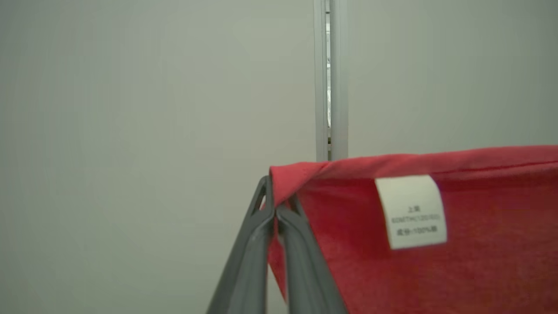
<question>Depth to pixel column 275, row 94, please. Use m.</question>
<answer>That's 0.459 m.</answer>
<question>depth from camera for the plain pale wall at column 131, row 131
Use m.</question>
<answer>I'd estimate 0.403 m.</answer>
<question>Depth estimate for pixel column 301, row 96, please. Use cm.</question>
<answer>I'd estimate 47.3 cm.</answer>
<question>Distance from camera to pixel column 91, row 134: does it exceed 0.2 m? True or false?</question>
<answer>true</answer>
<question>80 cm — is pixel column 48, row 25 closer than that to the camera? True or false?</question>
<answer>true</answer>
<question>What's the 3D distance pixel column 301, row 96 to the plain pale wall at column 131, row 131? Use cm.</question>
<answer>Just about 35.2 cm.</answer>
